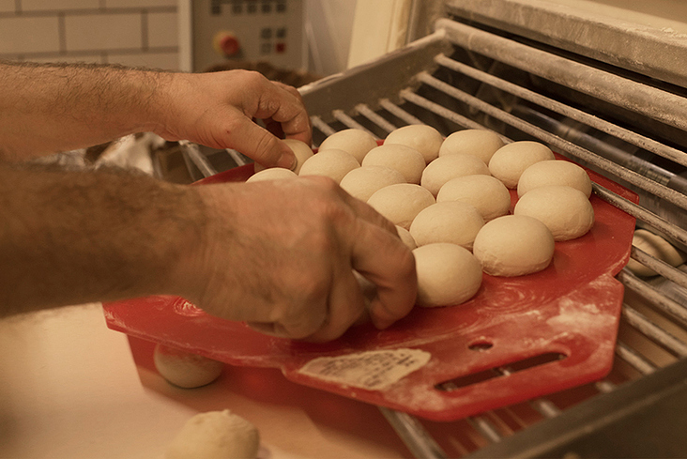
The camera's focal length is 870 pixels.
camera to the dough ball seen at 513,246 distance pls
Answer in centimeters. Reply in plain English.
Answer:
That's 67.6 cm.
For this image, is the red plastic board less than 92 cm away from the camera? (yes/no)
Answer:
Yes.
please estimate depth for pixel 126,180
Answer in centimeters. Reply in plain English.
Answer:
Approximately 57.5 cm.
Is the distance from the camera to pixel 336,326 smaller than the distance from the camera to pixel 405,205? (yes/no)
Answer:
Yes.
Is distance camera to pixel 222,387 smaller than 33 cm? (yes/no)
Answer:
No.
